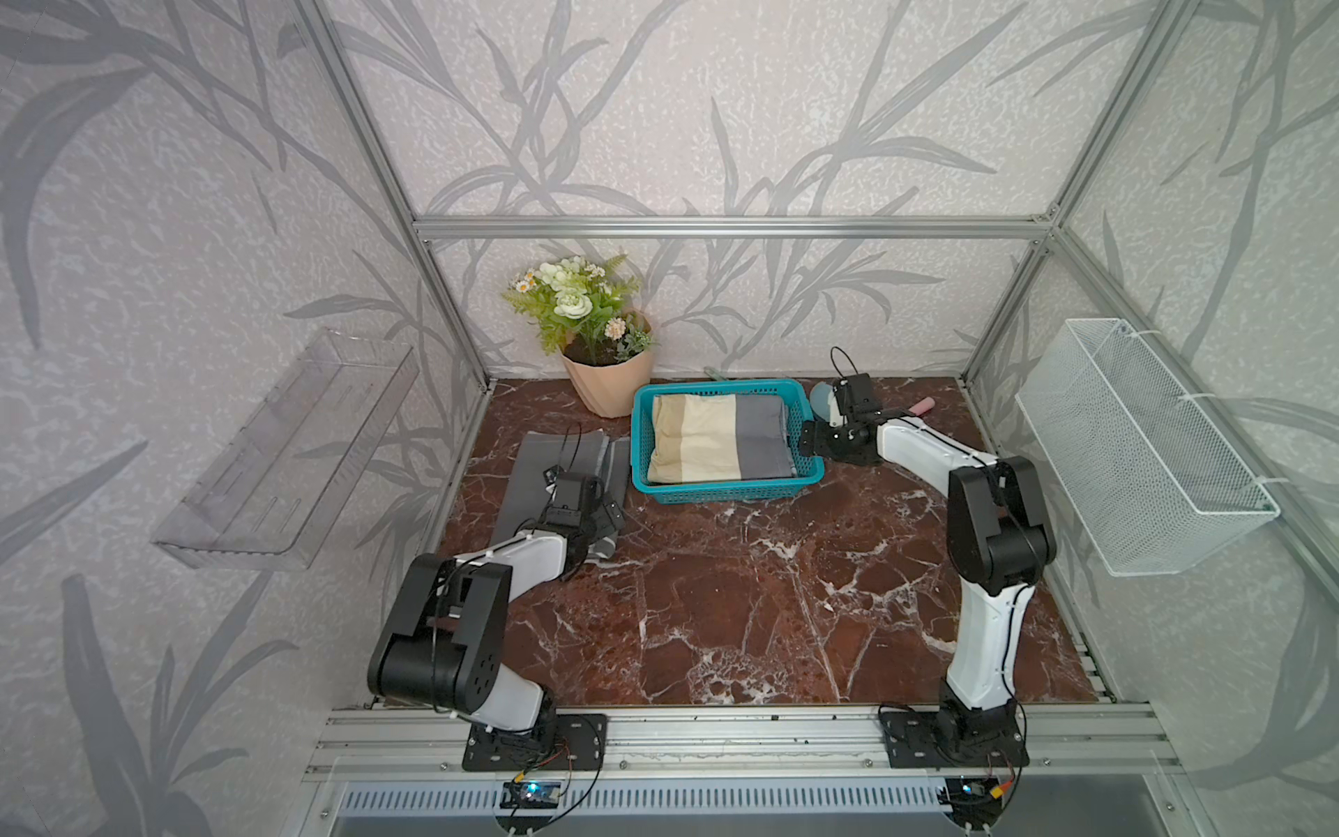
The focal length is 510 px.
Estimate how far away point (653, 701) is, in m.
0.791
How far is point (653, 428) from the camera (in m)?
1.016
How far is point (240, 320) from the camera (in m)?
0.634
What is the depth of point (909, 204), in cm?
96.1
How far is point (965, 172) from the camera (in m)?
0.912
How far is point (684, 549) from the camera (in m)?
0.956
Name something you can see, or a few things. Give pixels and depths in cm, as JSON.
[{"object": "aluminium front rail", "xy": [349, 746], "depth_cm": 76.1}]
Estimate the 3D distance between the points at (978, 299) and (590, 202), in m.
0.840
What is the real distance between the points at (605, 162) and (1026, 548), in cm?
85.6
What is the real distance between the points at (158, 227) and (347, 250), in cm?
29.5
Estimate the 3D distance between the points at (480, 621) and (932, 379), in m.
1.124
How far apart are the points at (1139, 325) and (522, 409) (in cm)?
114.9
